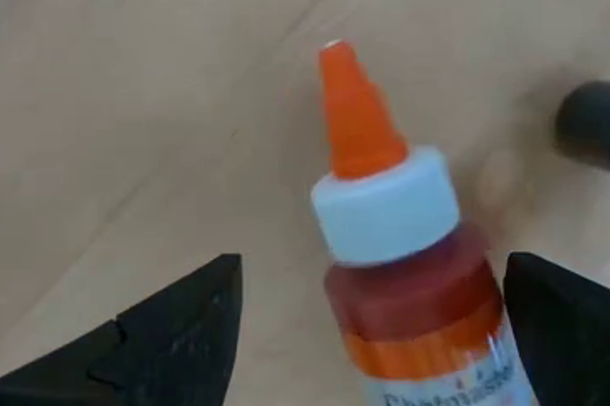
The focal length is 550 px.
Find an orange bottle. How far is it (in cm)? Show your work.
Pixel: (414, 294)
Endpoints: (327, 294), (485, 245)
Size in the image = √((485 − 327)² + (294 − 245)²) = 165 px
True size ≈ 3.1 cm
Distance from the camera = focal length × true size / size in the image = 550 × 3.1 / 165 = 10.3 cm
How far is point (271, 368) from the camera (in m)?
0.14
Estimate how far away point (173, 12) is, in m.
0.12
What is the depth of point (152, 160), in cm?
12.3
